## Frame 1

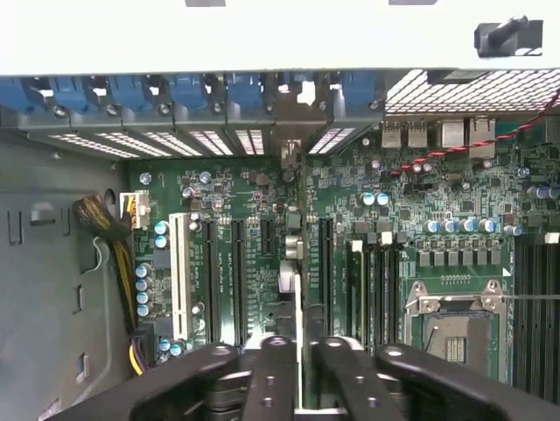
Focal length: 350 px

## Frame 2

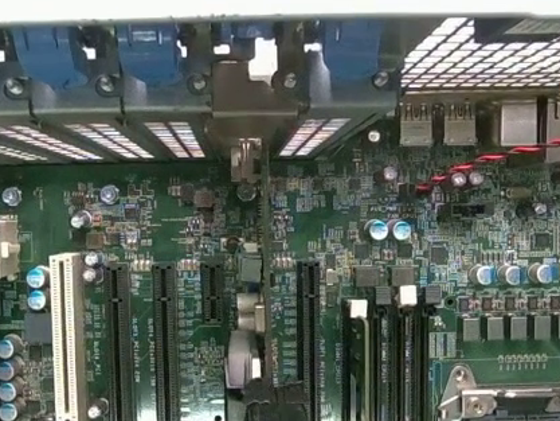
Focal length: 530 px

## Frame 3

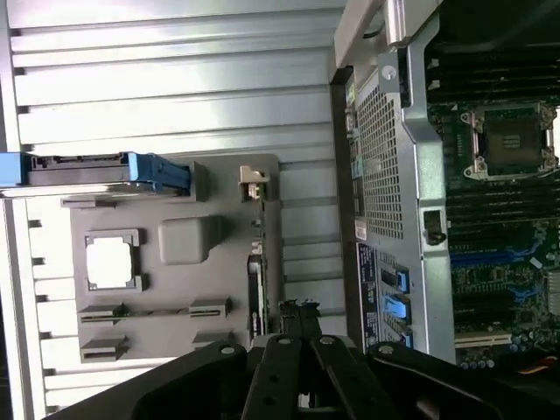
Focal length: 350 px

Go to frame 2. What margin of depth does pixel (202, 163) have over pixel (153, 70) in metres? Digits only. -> 0.117
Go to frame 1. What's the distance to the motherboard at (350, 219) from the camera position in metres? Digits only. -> 0.245
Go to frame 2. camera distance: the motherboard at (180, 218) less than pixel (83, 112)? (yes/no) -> No.
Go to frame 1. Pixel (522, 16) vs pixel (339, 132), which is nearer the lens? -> pixel (522, 16)
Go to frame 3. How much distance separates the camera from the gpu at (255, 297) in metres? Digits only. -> 0.287
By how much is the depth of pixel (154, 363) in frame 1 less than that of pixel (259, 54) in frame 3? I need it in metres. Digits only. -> 0.120
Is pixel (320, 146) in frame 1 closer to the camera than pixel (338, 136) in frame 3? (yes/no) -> Yes.
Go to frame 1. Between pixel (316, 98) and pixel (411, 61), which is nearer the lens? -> pixel (411, 61)
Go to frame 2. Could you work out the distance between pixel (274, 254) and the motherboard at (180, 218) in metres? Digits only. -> 0.043
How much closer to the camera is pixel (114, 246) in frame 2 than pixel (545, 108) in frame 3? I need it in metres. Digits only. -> 0.123
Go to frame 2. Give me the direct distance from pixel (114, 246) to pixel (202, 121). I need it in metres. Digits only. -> 0.110
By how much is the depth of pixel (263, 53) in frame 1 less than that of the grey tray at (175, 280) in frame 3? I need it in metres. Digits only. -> 0.269
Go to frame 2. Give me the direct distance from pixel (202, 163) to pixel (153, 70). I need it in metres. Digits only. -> 0.118
